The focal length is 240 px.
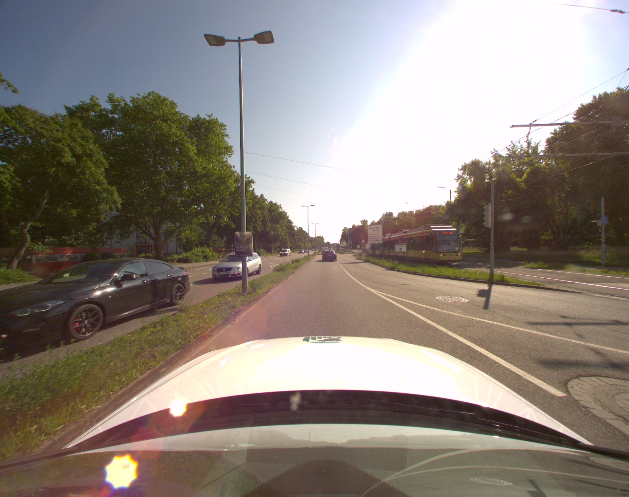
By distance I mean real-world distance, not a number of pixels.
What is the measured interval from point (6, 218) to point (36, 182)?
4.64 metres

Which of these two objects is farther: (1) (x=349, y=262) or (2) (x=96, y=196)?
(1) (x=349, y=262)

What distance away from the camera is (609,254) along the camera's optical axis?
19062mm

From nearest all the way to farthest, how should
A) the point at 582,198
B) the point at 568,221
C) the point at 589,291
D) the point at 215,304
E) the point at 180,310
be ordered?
the point at 180,310, the point at 215,304, the point at 589,291, the point at 582,198, the point at 568,221

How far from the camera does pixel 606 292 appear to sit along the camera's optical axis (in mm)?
7625

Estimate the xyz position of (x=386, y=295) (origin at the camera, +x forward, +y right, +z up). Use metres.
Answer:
(7.47, 2.15, -1.52)

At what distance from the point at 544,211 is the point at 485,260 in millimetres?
13950

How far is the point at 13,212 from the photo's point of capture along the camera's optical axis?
15144mm

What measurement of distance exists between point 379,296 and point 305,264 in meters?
16.6

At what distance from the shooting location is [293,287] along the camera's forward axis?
376 inches

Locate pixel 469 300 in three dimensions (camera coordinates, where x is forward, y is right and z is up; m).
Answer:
(6.68, 4.27, -1.50)

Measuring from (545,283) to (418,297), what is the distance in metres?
6.54

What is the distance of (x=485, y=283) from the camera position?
980cm

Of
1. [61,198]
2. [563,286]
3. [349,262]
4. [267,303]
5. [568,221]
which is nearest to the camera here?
[267,303]

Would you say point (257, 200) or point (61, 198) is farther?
point (257, 200)

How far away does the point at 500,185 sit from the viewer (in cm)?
3004

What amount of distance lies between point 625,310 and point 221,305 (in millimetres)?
9586

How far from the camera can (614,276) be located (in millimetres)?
10768

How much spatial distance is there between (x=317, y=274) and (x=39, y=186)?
1934 centimetres

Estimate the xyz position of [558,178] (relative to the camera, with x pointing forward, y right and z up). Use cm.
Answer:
(2788, 2840, 802)

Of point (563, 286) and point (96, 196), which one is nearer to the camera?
point (563, 286)

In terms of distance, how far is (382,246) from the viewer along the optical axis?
35249mm

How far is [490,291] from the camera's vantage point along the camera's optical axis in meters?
7.98
